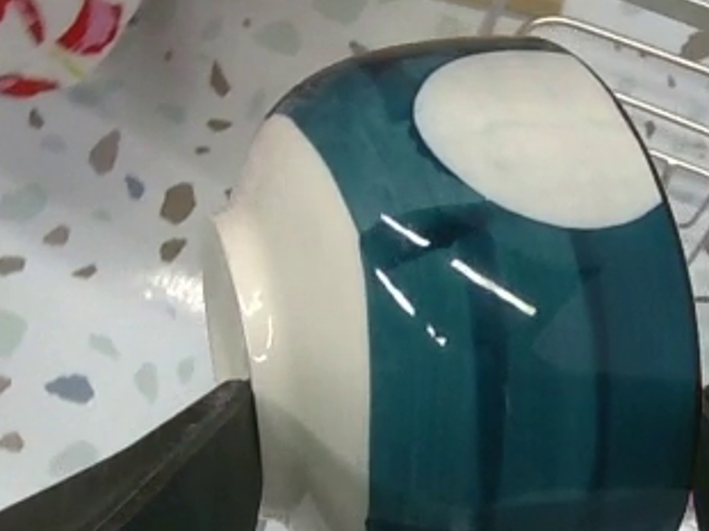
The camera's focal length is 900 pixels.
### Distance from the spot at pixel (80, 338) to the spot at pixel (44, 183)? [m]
0.072

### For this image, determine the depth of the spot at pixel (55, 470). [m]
0.370

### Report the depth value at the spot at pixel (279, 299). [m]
0.137

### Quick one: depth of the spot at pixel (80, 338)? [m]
0.386

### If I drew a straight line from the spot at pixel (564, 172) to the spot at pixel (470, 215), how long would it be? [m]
0.016

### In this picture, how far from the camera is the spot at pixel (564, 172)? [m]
0.130

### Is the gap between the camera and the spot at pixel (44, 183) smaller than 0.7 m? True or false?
true

